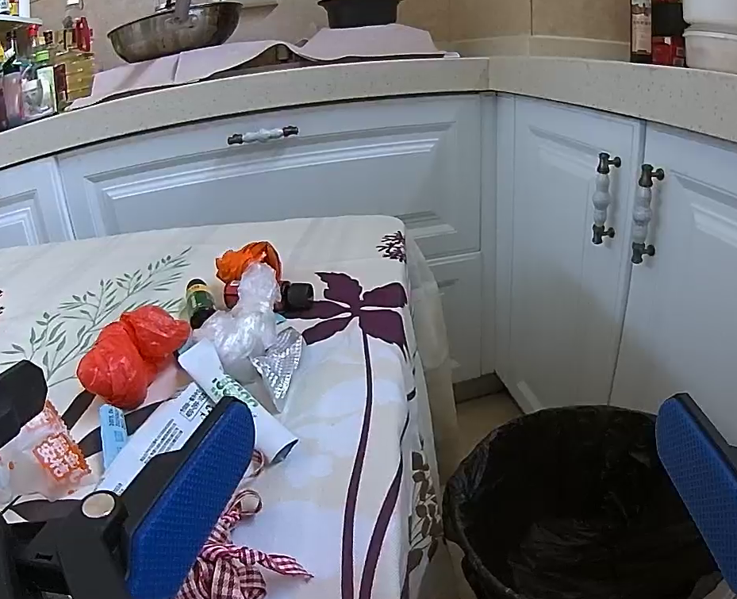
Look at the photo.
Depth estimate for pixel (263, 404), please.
Maybe 27.9 cm.
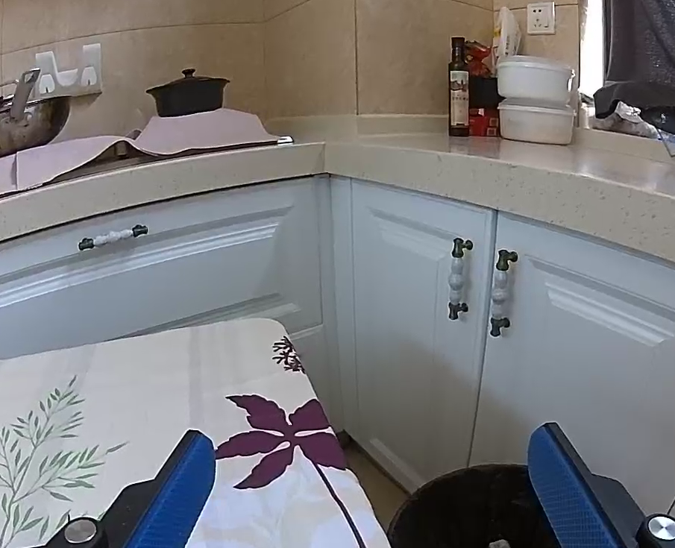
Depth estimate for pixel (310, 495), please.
Maybe 28.0 cm.
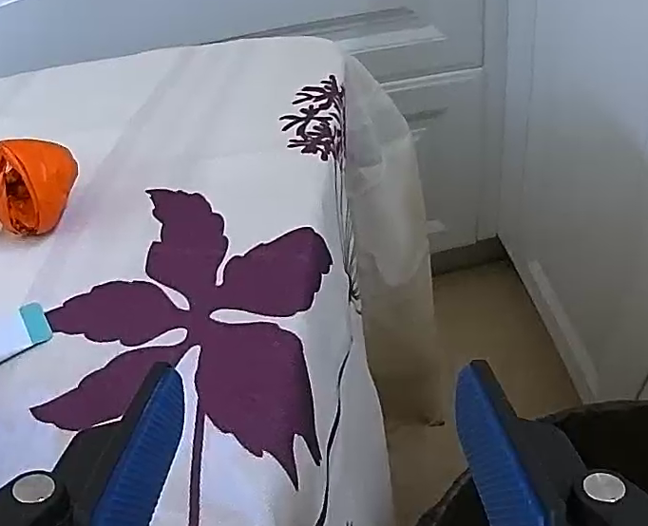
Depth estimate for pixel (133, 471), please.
Maybe 9.2 cm.
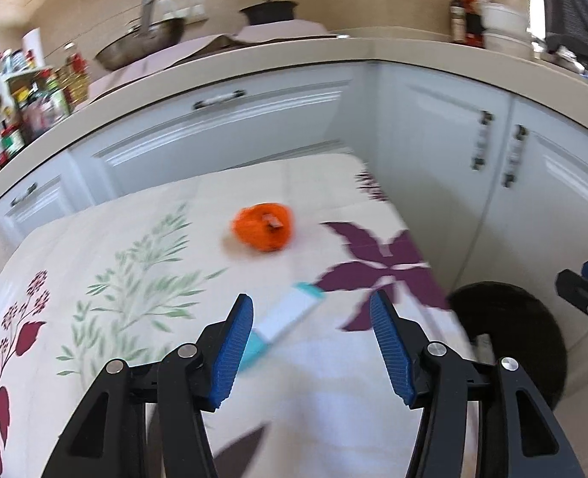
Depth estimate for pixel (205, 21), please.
Maybe 73.5 cm.
